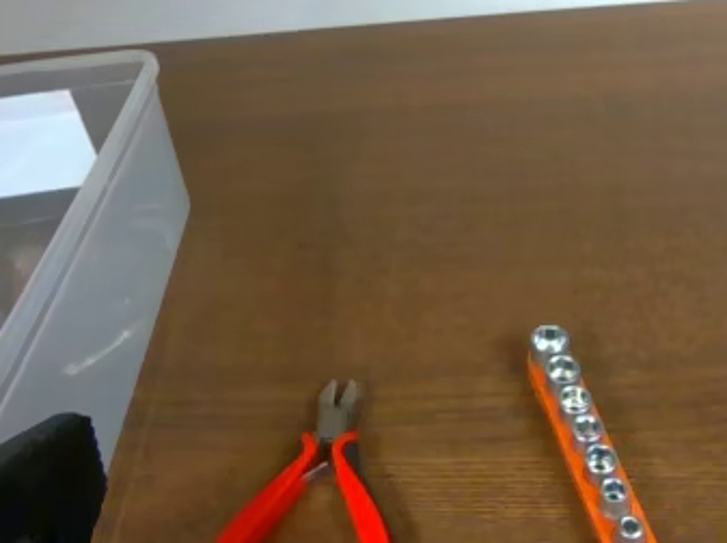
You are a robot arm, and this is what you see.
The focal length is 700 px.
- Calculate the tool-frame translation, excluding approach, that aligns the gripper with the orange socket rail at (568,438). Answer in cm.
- Move 4.9 centimetres to the right and 12.2 centimetres down.
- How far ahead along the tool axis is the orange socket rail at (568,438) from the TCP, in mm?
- Approx. 123 millimetres.
